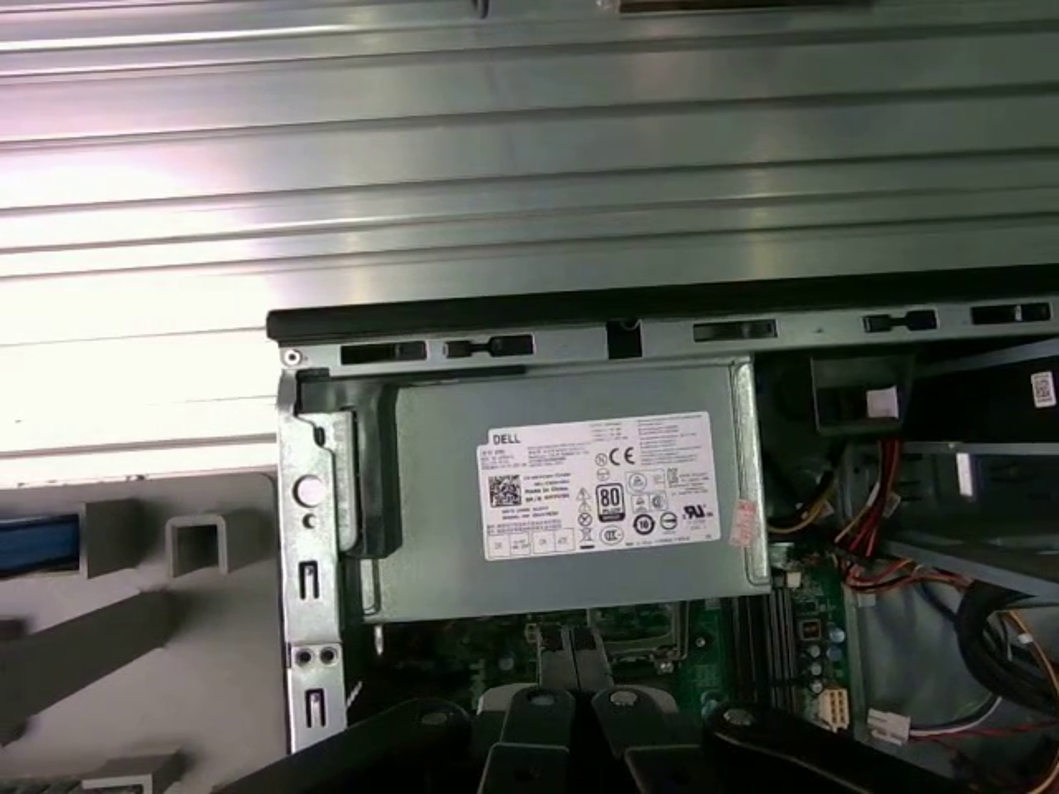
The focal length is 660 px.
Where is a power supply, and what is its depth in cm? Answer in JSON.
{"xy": [563, 498], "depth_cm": 21.4}
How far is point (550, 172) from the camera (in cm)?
38.0
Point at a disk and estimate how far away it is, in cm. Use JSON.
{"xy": [33, 543], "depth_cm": 29.5}
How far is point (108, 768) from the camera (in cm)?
34.0
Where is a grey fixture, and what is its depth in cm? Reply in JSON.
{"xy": [151, 636], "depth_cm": 34.3}
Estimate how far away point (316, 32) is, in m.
0.38
